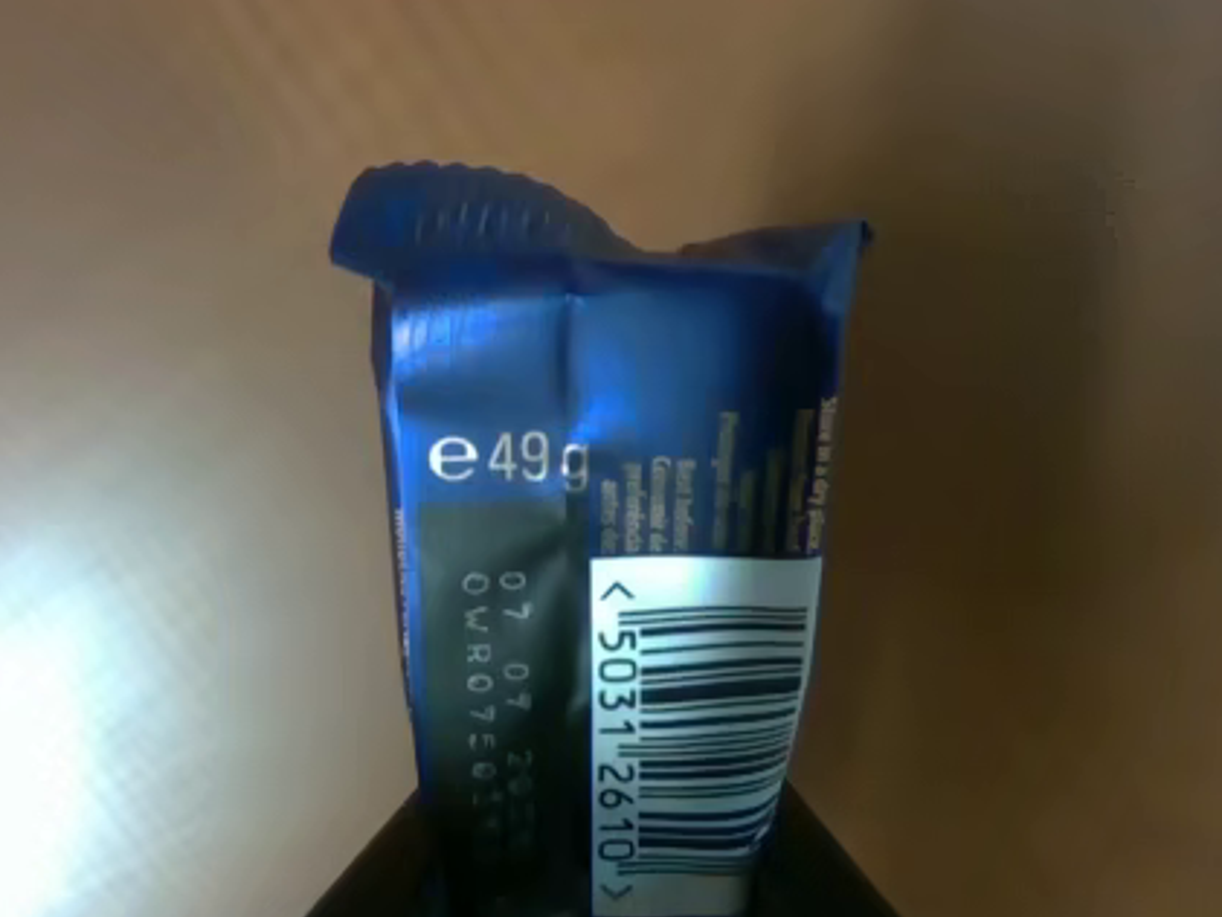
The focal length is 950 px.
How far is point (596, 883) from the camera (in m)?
0.08
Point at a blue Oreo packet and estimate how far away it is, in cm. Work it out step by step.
Location: (611, 372)
Endpoints: (395, 544), (818, 599)
Size in the image = sqrt((818 - 395)**2 + (599 - 544)**2) = 427 px
True size ~ 3.3 cm
Distance = focal length * true size / size in the image = 950 * 3.3 / 427 = 7.3 cm
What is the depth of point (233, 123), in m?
0.21
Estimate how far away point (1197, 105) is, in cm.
24.6
